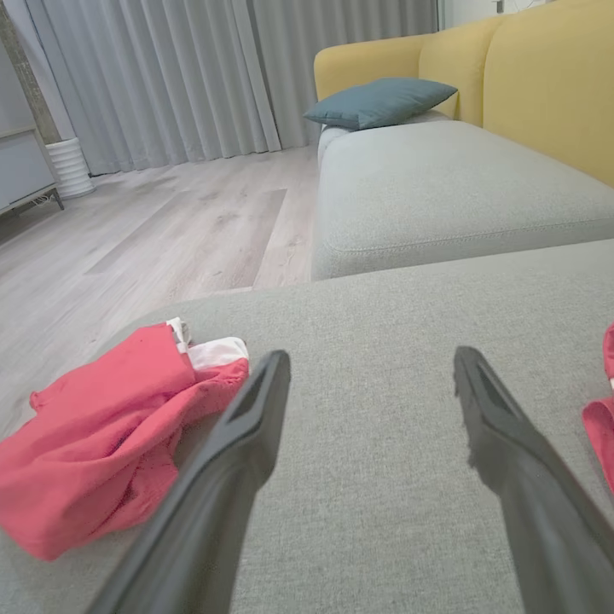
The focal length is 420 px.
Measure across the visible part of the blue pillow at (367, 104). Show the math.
True size ≈ 64.0 cm
Opposite edges: (305, 113), (454, 92)
Apparent size = √((454 - 305)² + (113 - 92)²) = 150 px
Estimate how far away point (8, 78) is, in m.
2.57
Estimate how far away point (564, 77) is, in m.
0.94
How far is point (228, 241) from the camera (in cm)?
173.6
